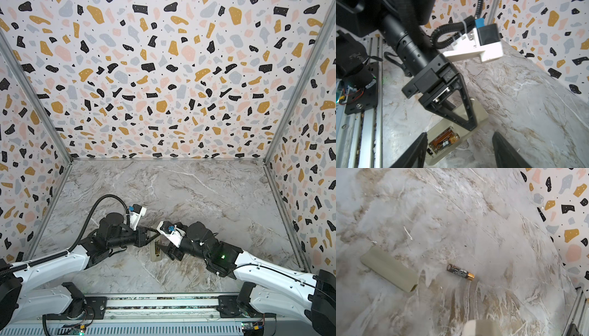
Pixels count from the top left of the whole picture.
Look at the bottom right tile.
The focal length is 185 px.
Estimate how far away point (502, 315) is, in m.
0.316
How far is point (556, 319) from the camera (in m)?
0.455
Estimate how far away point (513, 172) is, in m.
0.556
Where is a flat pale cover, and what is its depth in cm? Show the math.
Position in the image: (389, 268)
Endpoints: (384, 278), (396, 260)
Size in the image = √((396 − 384)² + (278 − 260)²) = 22 px
Real size ≈ 2.3 cm
Distance from the camera = focal length × real size / size in the image = 185 × 2.3 / 22 = 19.3 cm
